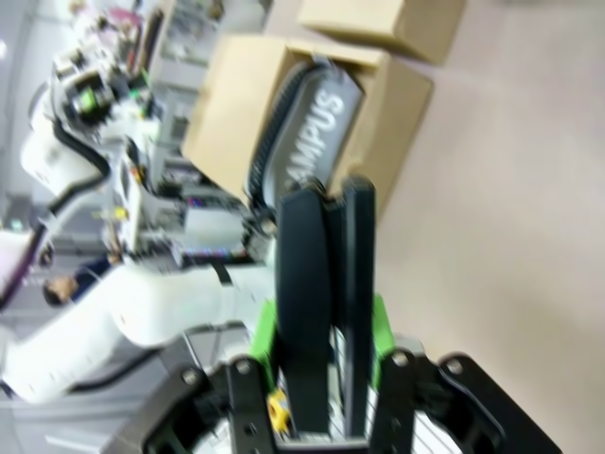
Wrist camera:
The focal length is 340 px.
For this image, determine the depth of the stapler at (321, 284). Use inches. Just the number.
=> 4.7
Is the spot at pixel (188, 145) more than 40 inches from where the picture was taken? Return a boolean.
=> False
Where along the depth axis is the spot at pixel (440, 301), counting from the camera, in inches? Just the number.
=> 13.3
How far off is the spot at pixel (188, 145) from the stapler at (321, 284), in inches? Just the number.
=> 22.0
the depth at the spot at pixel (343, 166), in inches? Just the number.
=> 13.5
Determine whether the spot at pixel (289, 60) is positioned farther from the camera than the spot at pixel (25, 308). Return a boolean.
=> False
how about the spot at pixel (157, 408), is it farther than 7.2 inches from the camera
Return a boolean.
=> False
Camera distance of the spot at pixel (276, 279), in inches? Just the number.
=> 4.8
